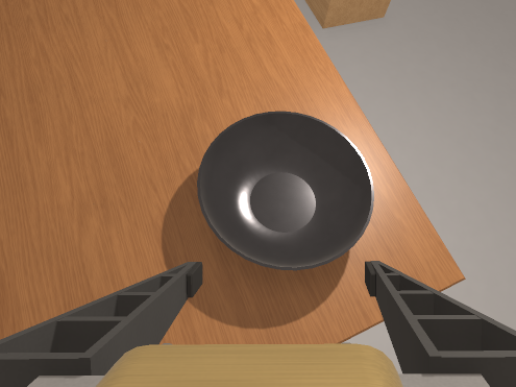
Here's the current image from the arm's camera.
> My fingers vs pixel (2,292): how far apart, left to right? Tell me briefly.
Close to 27.8 centimeters left.
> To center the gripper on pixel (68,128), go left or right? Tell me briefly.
The answer is left.
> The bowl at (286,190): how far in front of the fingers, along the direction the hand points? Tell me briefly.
32.1 centimeters ahead.
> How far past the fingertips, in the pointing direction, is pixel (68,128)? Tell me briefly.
32.0 centimeters in the pointing direction.
